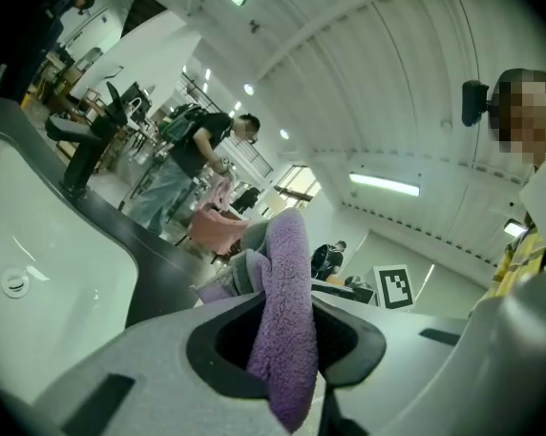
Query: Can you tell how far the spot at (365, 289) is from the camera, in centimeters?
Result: about 14.8 cm
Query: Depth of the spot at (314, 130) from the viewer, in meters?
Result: about 2.559 m
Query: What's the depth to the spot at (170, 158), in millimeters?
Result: about 968 mm
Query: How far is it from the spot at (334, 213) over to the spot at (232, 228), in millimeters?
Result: about 3579 mm
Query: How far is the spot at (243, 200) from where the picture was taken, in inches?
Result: about 123.0 in
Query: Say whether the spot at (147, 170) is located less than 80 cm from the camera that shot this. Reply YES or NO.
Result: NO
